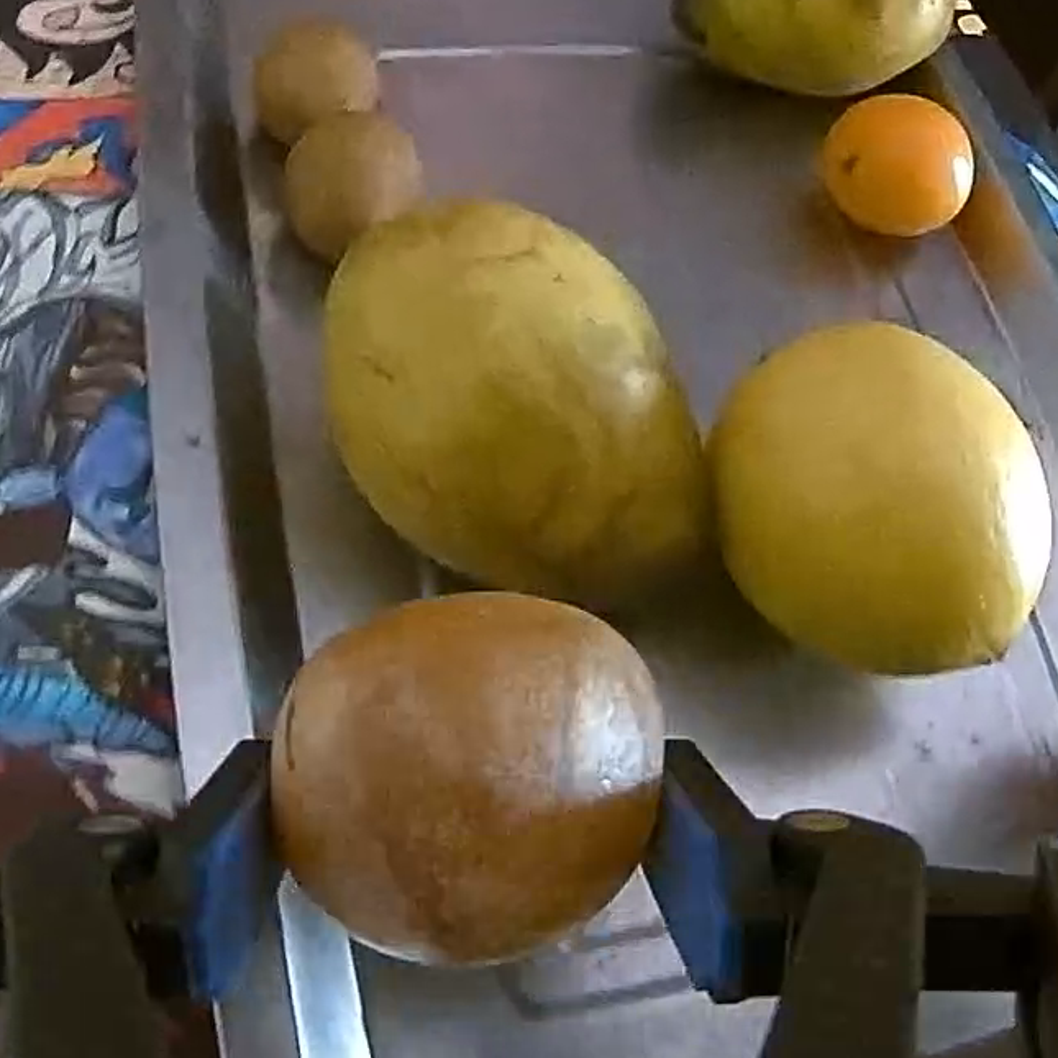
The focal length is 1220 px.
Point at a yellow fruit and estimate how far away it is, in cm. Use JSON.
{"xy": [884, 519], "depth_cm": 17.5}
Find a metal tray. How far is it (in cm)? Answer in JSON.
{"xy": [538, 68], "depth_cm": 27.6}
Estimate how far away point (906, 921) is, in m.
0.08
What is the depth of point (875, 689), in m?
0.21
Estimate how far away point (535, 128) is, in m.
0.27
